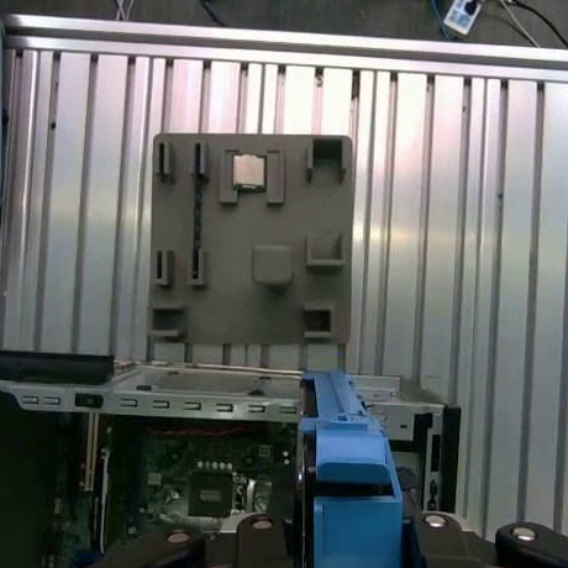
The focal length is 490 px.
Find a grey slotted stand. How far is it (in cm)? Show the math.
Location: (252, 210)
Edges: (249, 342), (254, 135)
Size in the image = √((254 - 249)² + (342 - 135)²) = 207 px
Actual size ≈ 21.6 cm
Depth = focal length · actual size / size in the image = 490 · 21.6 / 207 = 51.1 cm
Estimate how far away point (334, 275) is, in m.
0.51
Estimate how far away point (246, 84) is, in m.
0.52
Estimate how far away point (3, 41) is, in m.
0.52
